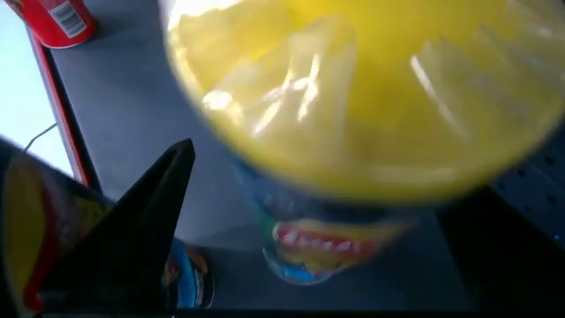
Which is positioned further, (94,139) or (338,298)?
(94,139)

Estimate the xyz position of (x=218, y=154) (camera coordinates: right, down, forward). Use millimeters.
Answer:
(-57, -5, 267)

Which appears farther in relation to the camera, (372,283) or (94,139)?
(94,139)

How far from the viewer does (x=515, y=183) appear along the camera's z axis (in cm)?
22.3

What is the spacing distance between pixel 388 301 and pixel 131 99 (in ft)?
0.97

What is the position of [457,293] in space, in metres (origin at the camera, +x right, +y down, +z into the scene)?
(0.129, 0.097, 0.209)

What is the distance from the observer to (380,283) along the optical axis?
21.2 centimetres

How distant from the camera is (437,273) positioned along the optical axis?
0.21 m

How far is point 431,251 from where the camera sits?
0.22 meters

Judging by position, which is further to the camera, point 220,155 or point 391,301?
point 220,155

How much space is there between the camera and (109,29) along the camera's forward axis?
346 mm

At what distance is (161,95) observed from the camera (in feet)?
0.98

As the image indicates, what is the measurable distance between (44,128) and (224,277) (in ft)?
0.81

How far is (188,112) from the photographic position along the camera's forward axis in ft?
0.95

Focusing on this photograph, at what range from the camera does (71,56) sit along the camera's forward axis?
0.32 meters

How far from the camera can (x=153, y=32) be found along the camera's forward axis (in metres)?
0.34

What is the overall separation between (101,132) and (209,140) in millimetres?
104

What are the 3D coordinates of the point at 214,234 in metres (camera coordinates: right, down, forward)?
(-0.053, 0.060, 0.231)

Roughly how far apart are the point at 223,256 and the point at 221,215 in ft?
0.11

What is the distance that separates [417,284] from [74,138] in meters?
0.32

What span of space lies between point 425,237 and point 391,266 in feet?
0.12
